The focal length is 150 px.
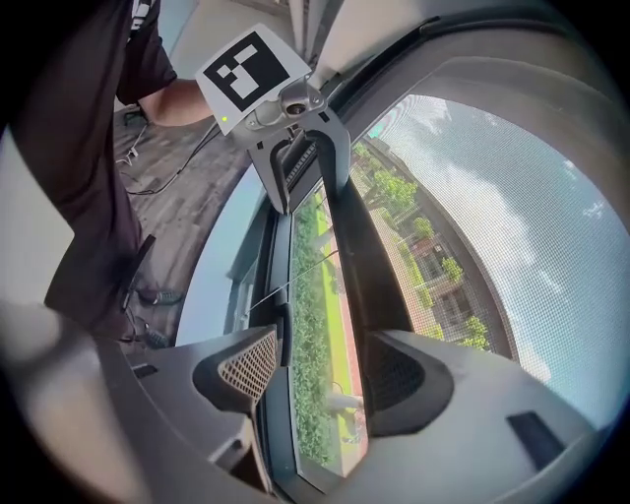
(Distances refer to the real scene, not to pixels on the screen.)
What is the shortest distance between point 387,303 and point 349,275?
1.53 inches

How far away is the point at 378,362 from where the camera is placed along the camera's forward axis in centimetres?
7.8

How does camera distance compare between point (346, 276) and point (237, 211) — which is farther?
point (237, 211)

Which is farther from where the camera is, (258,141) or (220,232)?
(220,232)

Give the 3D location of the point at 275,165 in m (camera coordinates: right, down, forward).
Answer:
(-0.048, -0.102, 0.147)

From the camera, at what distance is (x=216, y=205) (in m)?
1.347

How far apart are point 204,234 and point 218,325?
79.8cm

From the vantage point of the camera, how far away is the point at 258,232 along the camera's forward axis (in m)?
0.660

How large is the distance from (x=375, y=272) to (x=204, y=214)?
1653 mm

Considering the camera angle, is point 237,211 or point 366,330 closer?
point 366,330

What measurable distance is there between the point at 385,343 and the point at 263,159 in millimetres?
195

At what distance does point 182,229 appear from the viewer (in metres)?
1.014

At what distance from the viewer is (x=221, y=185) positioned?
1.521m

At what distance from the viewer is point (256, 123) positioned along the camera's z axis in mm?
110

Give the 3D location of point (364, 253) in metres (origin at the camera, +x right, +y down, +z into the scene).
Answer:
(0.042, -0.003, 0.129)

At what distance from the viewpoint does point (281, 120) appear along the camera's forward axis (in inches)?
4.47

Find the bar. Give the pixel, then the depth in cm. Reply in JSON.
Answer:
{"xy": [370, 286], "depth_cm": 11.7}

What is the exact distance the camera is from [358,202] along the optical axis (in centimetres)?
15.1
